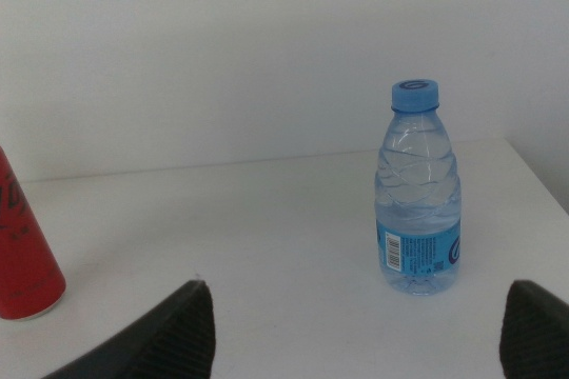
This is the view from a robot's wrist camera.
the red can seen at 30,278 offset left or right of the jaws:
25.7 centimeters to the left
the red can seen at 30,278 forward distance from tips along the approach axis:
24.3 centimeters
